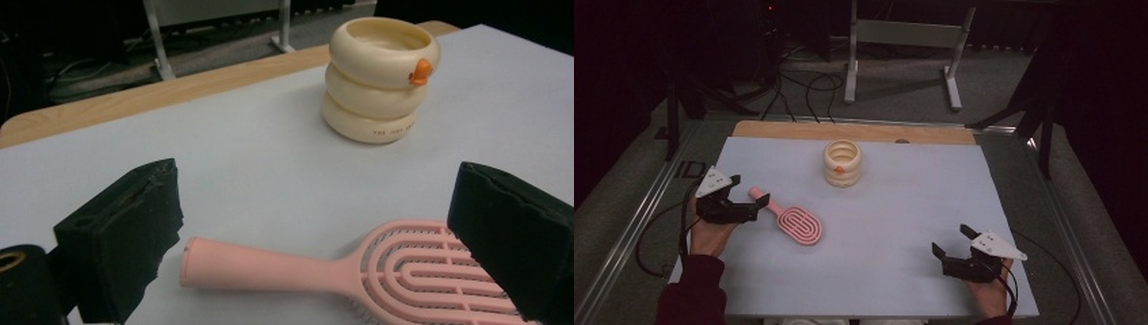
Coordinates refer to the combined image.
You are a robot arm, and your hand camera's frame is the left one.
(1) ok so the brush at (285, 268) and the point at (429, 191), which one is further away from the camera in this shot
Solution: point at (429, 191)
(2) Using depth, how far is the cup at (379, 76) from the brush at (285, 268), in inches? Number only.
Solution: 6.9
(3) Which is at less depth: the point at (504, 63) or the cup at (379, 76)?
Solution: cup at (379, 76)
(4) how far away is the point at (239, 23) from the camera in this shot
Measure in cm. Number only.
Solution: 216.0
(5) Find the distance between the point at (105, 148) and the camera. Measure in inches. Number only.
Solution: 11.4
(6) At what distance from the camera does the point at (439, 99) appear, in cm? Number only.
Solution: 37.8
